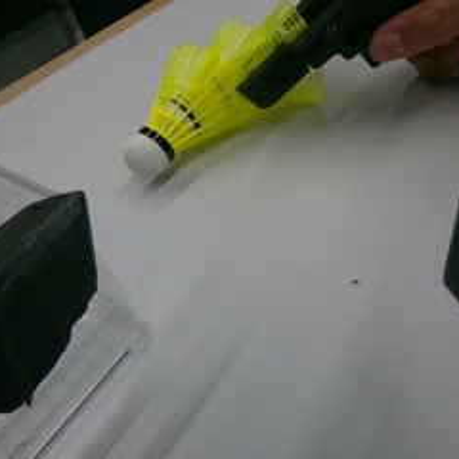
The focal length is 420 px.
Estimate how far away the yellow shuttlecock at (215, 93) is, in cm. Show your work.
True span ≈ 6.0 cm
Endpoints: (193, 44), (232, 129)
Span in pixels = √((232 − 193)² + (129 − 44)²) = 94 px
Distance from the camera = focal length × true span ÷ span in pixels = 420 × 6.0 ÷ 94 = 26.8 cm
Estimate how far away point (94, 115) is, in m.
0.352
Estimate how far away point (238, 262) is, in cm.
20.7
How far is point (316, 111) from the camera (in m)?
0.288
